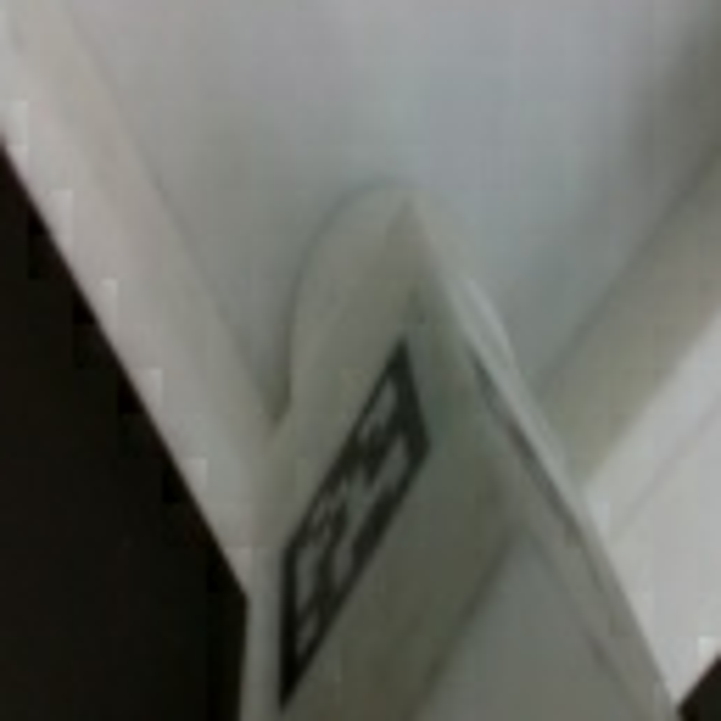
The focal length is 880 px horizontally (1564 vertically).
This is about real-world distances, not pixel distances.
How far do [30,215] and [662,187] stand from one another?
102 millimetres

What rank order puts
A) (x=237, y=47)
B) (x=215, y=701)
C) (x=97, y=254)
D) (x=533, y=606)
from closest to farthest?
(x=533, y=606), (x=97, y=254), (x=237, y=47), (x=215, y=701)

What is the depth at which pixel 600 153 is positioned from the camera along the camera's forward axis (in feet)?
0.476

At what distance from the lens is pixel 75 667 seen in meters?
0.156

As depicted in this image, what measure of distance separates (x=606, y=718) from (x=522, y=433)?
0.024 metres

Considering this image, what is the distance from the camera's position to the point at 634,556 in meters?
0.129

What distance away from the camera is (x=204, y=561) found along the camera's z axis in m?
0.155

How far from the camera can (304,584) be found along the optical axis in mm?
89

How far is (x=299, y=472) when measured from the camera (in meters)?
0.096

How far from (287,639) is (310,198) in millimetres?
64

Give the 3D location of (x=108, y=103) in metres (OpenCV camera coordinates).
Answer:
(-0.038, -0.022, 0.137)

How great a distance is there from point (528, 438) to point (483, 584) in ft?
0.079

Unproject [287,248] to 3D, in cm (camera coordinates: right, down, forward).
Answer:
(-1.2, -1.0, 14.5)

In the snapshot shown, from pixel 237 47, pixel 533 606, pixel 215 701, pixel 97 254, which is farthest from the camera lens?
pixel 215 701

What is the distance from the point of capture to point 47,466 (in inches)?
5.89

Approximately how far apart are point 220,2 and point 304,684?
77 mm

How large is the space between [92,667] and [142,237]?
0.053 m

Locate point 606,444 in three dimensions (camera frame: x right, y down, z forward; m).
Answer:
(0.036, 0.007, 0.128)

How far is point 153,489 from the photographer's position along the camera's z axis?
15.2cm

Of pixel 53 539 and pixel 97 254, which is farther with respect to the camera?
pixel 53 539

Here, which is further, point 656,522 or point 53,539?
point 53,539

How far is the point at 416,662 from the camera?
0.206ft
